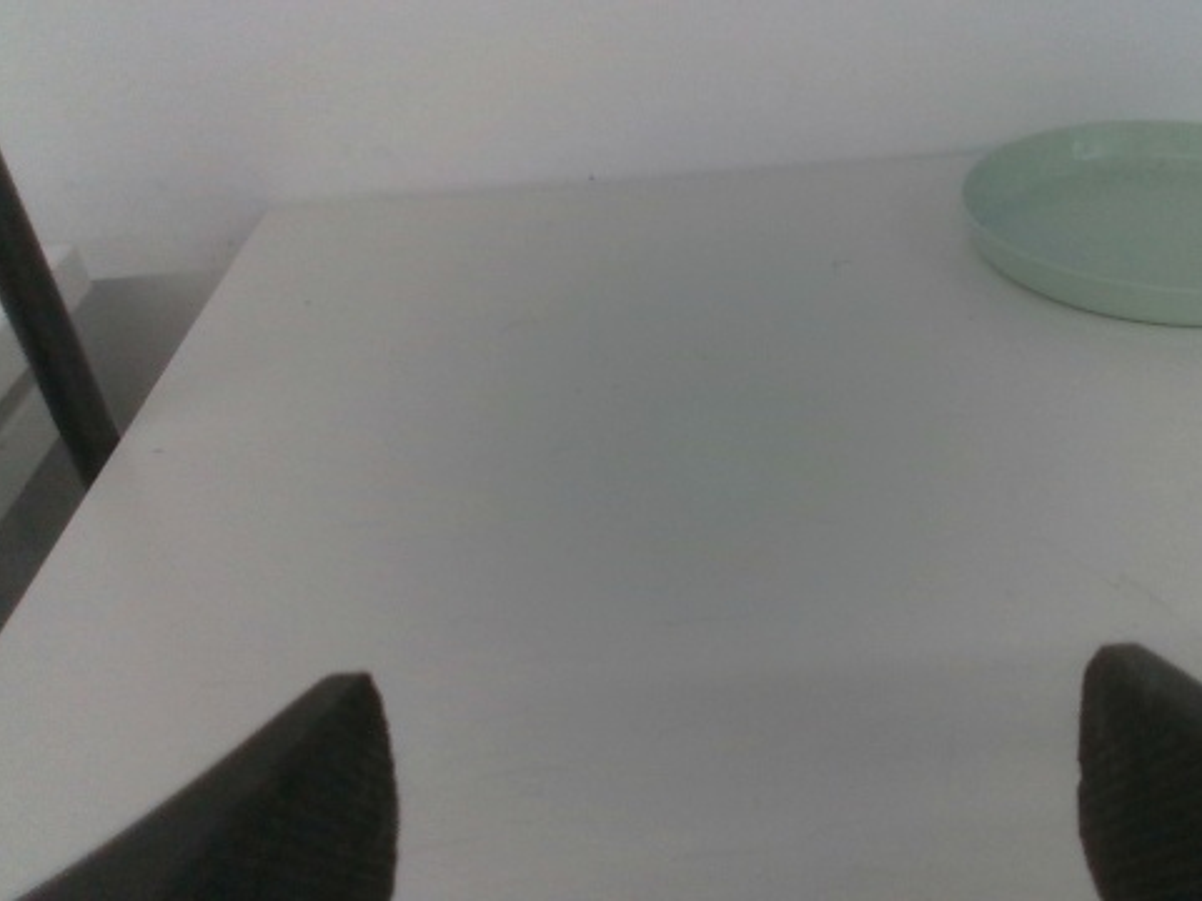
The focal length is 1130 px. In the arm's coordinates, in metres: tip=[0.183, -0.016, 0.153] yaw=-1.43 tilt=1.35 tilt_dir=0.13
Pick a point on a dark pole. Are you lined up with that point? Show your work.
Dark pole: pixel (11, 239)
Where the gripper would land if lowered straight down: below the picture
Offset right in the picture ≈ -0.229 m
Offset up in the picture ≈ 0.269 m
Picture right, in the arm's axes = (cos(yaw), sin(yaw)) = (cos(-1.43), sin(-1.43)) = (0.140, -0.990)
Picture up, in the arm's axes = (-sin(yaw), cos(yaw)) = (0.990, 0.140)
Move = offset right × picture right + offset up × picture up = -0.229 × (0.140, -0.990) + 0.269 × (0.990, 0.140) = (0.234, 0.264) m
Goal = tip + move = (0.183, -0.016) + (0.234, 0.264) = (0.417, 0.248) m
Length of the move = √(0.234² + 0.264²) = 0.353 m
Lined up (within 0.02 m)? 0.353 ≥ 0.02, so no
